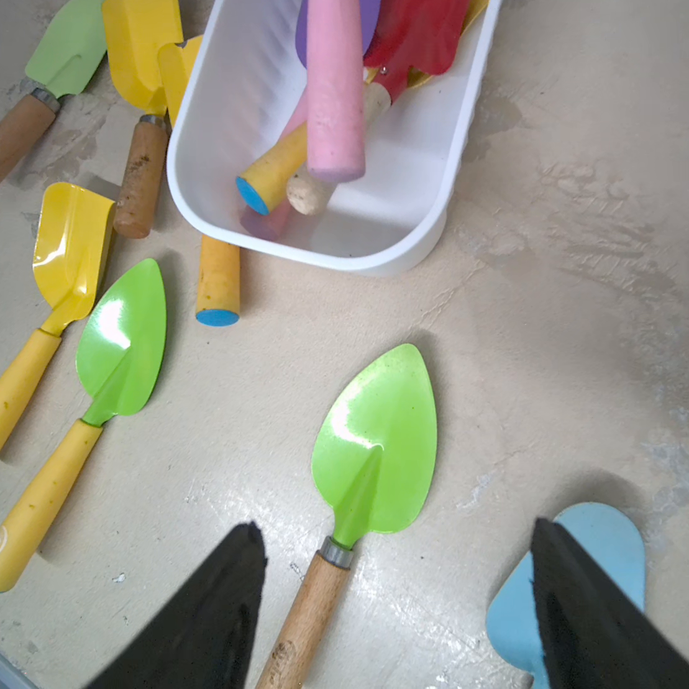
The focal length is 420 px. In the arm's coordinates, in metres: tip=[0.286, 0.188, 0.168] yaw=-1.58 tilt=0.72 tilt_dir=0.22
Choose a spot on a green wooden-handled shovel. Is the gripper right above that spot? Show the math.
Green wooden-handled shovel: at (376, 435)
Spot straight below the gripper: (447, 471)
Gap right in the image: about -0.041 m
Gap up in the image: about 0.019 m
Image right, in the arm's axes = (cos(yaw), sin(yaw)) = (cos(-1.58), sin(-1.58)) = (-0.009, -1.000)
Image up, in the arm's axes = (-sin(yaw), cos(yaw)) = (1.000, -0.009)
Move = gap right * image right + gap up * image up = -0.041 * (-0.009, -1.000) + 0.019 * (1.000, -0.009) = (0.019, 0.041) m
Goal = tip + move = (0.286, 0.188) + (0.019, 0.041) = (0.305, 0.229) m
Distance to move = sqrt(0.019^2 + 0.041^2) = 0.045 m
Lined up (within 0.02 m)? 0.045 >= 0.02, so no
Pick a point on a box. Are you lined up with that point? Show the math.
Box: at (322, 259)
Spot straight below the gripper: (447, 471)
Gap right in the image: about -0.055 m
Gap up in the image: about 0.100 m
Image right, in the arm's axes = (cos(yaw), sin(yaw)) = (cos(-1.58), sin(-1.58)) = (-0.009, -1.000)
Image up, in the arm's axes = (-sin(yaw), cos(yaw)) = (1.000, -0.009)
Move = gap right * image right + gap up * image up = -0.055 * (-0.009, -1.000) + 0.100 * (1.000, -0.009) = (0.100, 0.054) m
Goal = tip + move = (0.286, 0.188) + (0.100, 0.054) = (0.386, 0.242) m
Distance to move = sqrt(0.100^2 + 0.054^2) = 0.114 m
Lined up (within 0.02 m)? 0.114 >= 0.02, so no
